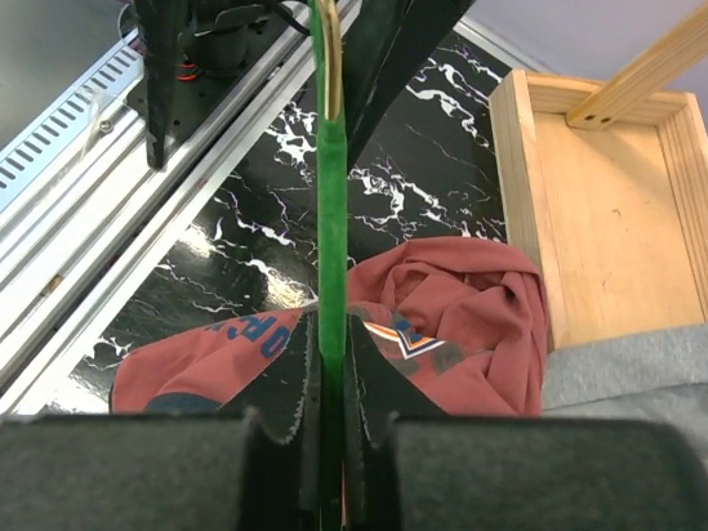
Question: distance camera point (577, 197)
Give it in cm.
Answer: ~56.2 cm

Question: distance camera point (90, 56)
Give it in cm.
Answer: ~48.3 cm

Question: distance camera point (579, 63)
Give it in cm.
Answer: ~65.5 cm

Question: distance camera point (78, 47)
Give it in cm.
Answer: ~48.2 cm

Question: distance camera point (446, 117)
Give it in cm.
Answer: ~56.2 cm

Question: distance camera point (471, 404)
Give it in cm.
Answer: ~37.0 cm

